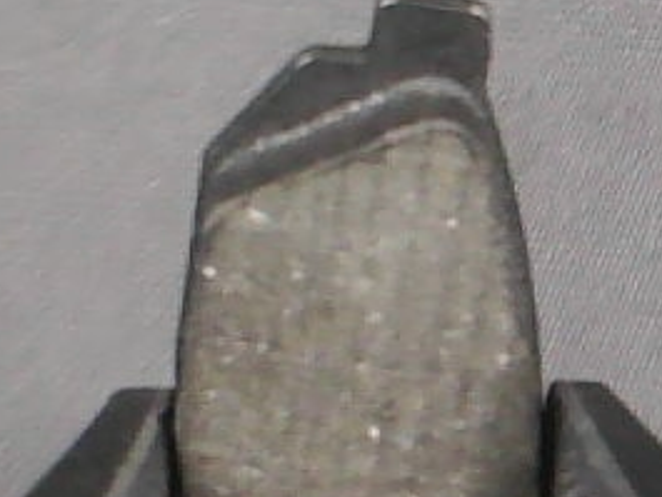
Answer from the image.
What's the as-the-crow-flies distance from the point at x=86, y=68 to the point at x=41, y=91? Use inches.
0.5 inches
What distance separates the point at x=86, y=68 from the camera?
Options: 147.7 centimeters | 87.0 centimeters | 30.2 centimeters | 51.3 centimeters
30.2 centimeters
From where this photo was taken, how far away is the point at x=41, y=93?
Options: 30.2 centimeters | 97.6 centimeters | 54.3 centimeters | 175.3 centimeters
30.2 centimeters
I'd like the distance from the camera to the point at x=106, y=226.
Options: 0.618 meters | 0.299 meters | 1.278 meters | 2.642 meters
0.299 meters
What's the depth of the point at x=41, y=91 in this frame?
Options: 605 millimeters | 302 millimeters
302 millimeters
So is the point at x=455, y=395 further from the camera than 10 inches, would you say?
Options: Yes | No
No
